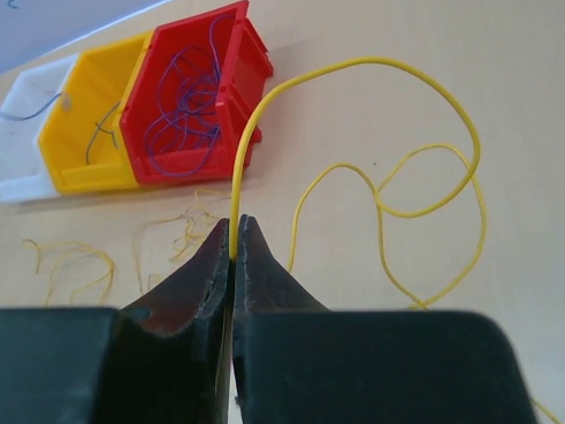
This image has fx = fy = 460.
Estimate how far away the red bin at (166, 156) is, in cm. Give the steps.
Real size ≈ 19.7 cm
Edges: (160, 184), (233, 3)
Apparent size = √((233 - 160)² + (184 - 3)²) = 195 px
Depth = focal length × real size / apparent size = 460 × 19.7 / 195 = 46.5 cm
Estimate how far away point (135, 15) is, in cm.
73.7
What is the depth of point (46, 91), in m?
0.63
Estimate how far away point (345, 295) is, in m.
0.33
